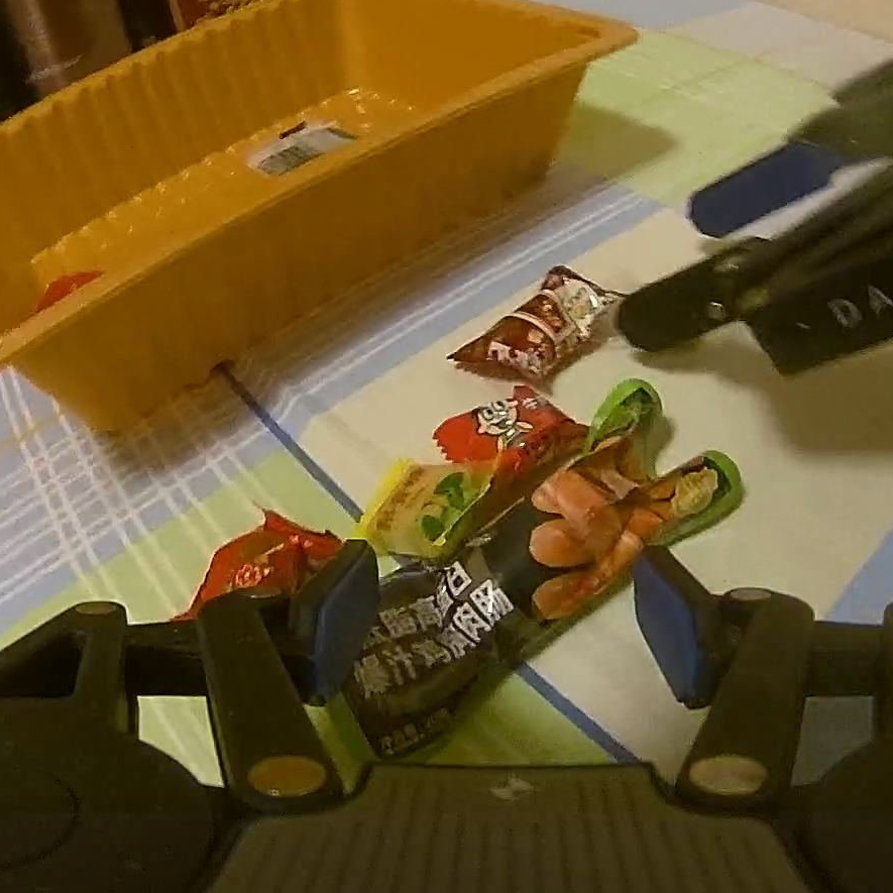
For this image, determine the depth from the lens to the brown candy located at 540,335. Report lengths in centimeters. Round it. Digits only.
22
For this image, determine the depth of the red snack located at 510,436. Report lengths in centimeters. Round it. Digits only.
19
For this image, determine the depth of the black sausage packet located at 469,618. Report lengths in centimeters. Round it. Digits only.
15
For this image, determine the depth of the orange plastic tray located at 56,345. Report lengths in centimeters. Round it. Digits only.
18
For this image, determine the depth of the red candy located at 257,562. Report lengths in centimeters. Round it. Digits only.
17
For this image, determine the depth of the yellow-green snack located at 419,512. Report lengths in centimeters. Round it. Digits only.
18
